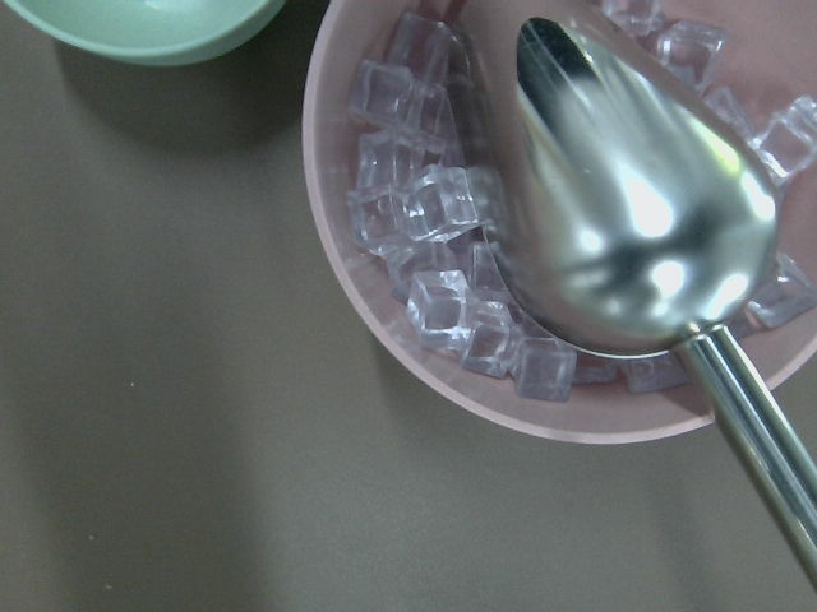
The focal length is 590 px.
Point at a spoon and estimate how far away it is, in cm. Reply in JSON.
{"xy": [631, 232], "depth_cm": 19.0}
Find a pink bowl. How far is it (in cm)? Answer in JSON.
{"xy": [770, 47], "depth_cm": 23.5}
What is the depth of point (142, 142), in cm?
27.8
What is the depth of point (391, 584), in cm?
29.3
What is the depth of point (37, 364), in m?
0.278
